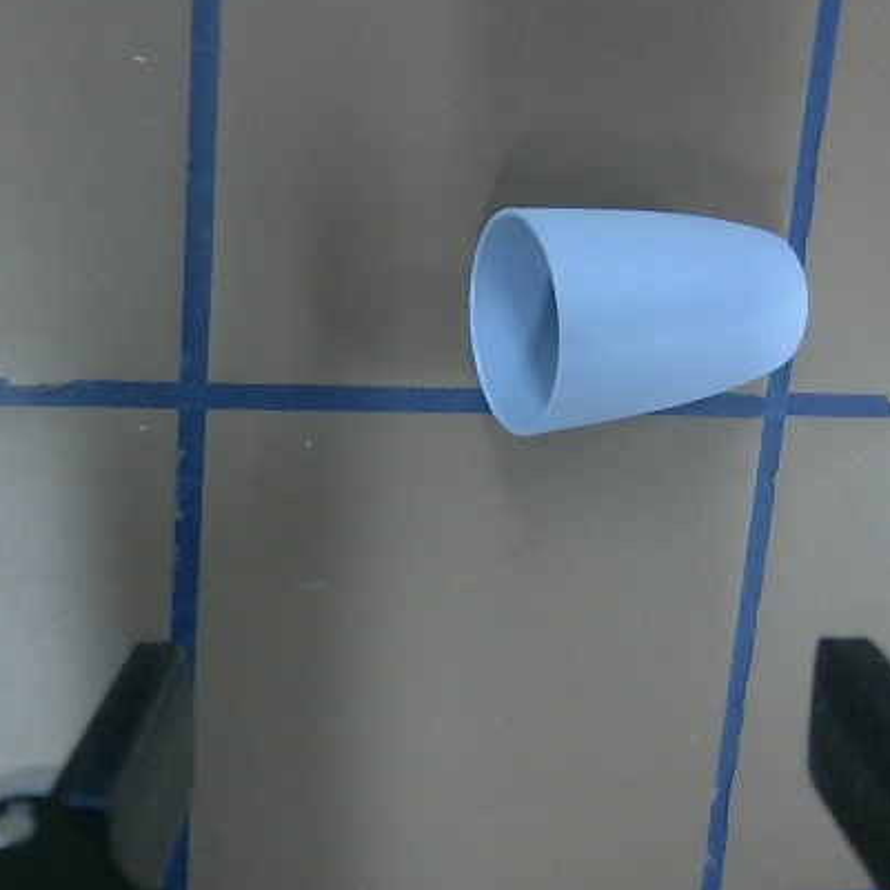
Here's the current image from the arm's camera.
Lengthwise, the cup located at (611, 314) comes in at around 121 mm.
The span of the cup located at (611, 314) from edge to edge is 70 mm.
